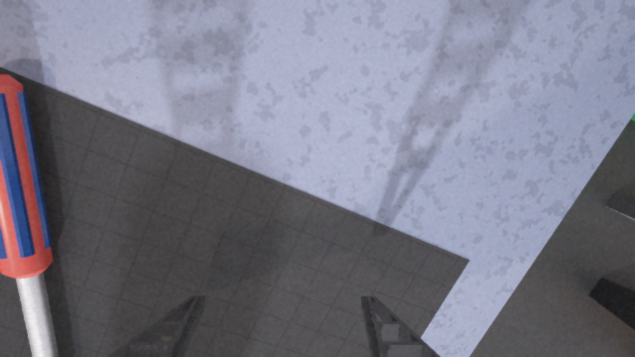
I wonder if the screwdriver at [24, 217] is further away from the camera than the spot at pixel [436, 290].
No

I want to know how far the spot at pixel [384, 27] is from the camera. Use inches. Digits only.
5.4

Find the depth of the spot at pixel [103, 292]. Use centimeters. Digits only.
15.5

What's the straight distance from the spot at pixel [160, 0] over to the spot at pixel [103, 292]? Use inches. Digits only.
4.6

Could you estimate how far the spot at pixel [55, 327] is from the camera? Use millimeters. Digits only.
158

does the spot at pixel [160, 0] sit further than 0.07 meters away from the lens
Yes

